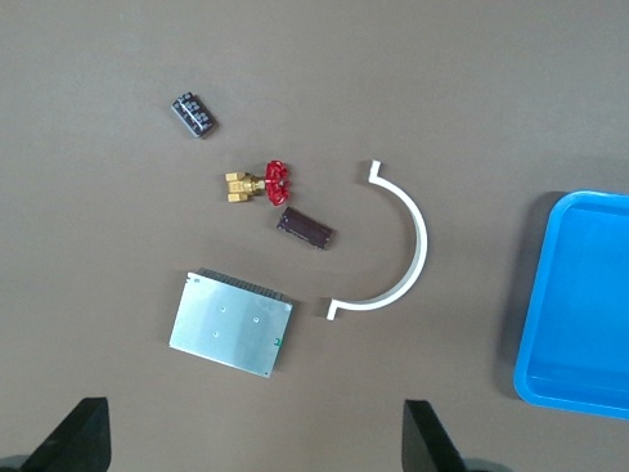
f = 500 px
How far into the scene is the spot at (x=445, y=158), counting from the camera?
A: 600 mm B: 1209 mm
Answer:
A
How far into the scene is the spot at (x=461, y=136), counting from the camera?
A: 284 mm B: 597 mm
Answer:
B
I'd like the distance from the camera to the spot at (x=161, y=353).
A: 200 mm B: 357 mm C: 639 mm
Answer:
C
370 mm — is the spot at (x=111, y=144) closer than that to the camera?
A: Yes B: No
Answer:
B
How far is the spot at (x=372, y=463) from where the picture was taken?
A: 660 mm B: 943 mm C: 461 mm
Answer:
A
